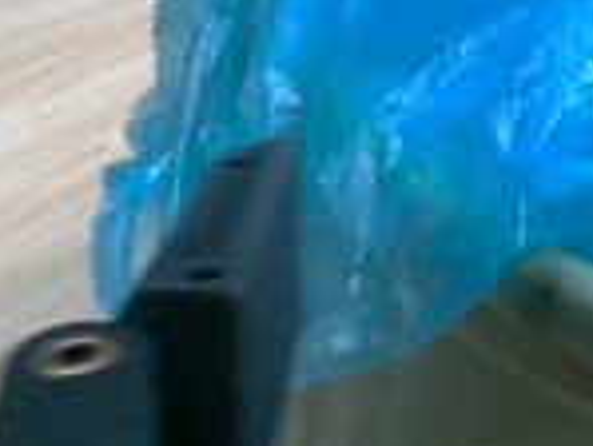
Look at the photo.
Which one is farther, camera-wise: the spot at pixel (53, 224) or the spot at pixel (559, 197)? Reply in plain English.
As for the spot at pixel (53, 224) and the spot at pixel (559, 197), the farther away is the spot at pixel (53, 224).
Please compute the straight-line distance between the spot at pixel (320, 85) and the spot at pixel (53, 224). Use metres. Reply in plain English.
A straight line from the spot at pixel (320, 85) to the spot at pixel (53, 224) would be 0.276 metres long.
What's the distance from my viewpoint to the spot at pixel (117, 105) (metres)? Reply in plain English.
The distance between the lens and the spot at pixel (117, 105) is 0.456 metres.
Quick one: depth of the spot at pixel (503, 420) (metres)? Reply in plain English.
Measured from the camera, the spot at pixel (503, 420) is 0.153 metres away.
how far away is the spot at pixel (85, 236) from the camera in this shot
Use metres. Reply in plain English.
The depth at the spot at pixel (85, 236) is 0.385 metres.
